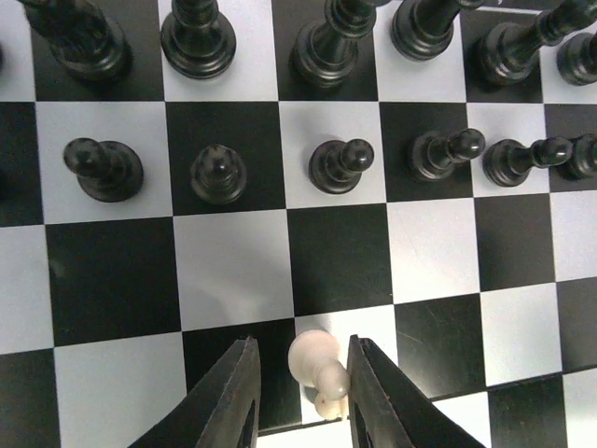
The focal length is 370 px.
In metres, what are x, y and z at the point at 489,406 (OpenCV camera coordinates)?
(0.063, 0.060, 0.121)

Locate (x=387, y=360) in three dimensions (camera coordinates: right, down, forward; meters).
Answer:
(0.018, 0.029, 0.078)

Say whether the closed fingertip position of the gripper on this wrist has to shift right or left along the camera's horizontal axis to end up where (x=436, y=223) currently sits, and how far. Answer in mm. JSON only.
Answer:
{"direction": "right", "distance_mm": 43}

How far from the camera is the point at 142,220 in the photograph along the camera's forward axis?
0.322ft

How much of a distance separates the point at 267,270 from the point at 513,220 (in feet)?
0.282

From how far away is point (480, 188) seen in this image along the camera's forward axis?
0.399 ft

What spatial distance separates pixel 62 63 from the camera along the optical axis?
90mm

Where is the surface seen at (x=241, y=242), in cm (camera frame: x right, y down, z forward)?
(-1.7, 0.4, 10.4)

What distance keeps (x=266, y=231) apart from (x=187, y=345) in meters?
0.038

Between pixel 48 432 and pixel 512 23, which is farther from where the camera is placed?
pixel 512 23

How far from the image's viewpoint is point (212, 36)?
0.092m

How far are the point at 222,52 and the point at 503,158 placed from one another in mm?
91

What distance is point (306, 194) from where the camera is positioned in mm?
108

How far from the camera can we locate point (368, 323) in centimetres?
11.2

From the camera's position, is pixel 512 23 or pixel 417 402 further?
pixel 512 23

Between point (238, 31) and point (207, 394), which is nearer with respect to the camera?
point (207, 394)

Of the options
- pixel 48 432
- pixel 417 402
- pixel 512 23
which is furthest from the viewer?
pixel 512 23

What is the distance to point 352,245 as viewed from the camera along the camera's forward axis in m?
0.111

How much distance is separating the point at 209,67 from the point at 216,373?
0.077 meters

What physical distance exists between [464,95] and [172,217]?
10.1 centimetres

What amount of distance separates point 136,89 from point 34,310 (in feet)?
0.208

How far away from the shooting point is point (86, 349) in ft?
0.311

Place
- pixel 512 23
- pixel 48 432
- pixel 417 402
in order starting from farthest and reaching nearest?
1. pixel 512 23
2. pixel 48 432
3. pixel 417 402

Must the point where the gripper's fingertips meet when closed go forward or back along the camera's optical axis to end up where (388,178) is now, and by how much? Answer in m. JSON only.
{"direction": "forward", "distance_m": 0.019}

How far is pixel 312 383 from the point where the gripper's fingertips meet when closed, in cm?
1.1

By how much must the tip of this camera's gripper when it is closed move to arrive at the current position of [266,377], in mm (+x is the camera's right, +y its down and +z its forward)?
(-11, 8, 10)

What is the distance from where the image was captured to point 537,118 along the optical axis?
0.418 ft
